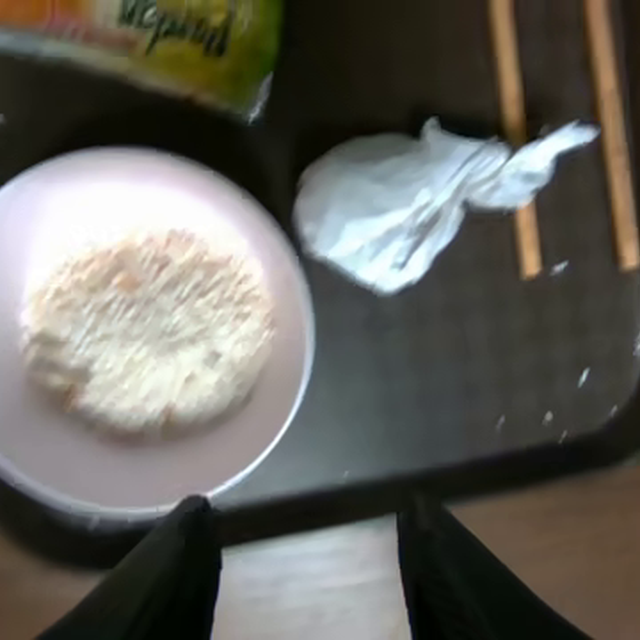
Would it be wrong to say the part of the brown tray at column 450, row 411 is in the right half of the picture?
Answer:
No.
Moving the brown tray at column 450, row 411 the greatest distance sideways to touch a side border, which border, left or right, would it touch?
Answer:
Left.
